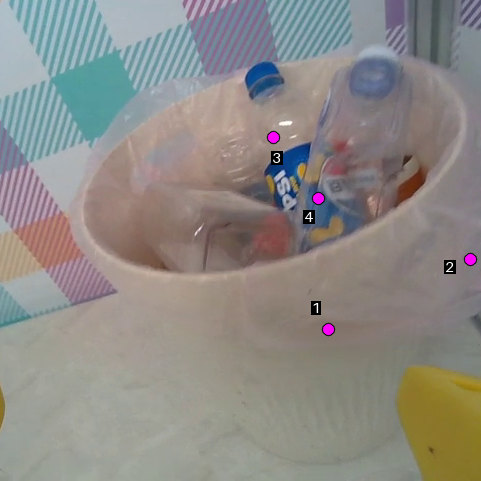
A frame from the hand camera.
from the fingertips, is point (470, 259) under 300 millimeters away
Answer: yes
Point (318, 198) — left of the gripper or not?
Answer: no
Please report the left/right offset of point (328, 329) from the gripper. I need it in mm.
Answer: right 66 millimeters
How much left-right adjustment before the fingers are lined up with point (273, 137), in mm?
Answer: right 72 millimeters
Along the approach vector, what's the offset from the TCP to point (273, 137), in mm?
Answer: approximately 304 millimeters
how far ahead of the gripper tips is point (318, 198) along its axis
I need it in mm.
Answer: approximately 191 millimeters
